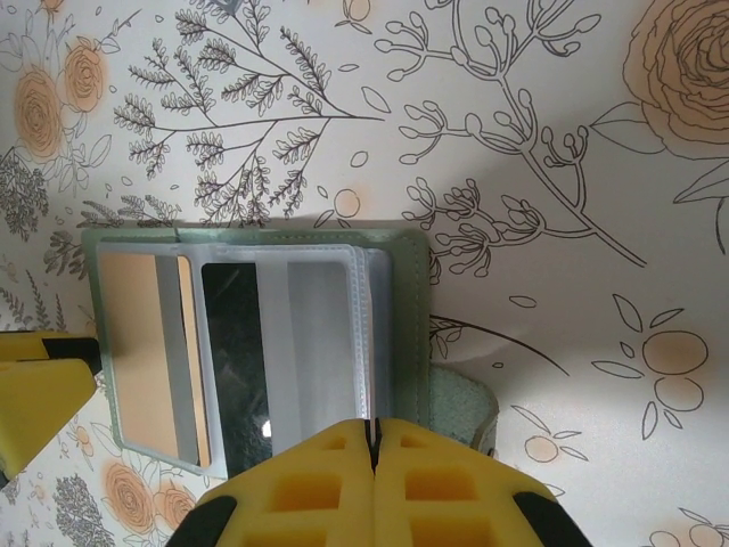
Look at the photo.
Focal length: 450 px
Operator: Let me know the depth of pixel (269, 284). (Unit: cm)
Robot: Approximately 14.4 cm.
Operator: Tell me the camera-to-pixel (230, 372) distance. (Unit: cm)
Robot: Approximately 15.9 cm.
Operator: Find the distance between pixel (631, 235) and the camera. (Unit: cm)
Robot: Approximately 10.3 cm.
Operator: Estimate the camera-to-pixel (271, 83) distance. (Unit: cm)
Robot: Approximately 14.3 cm.
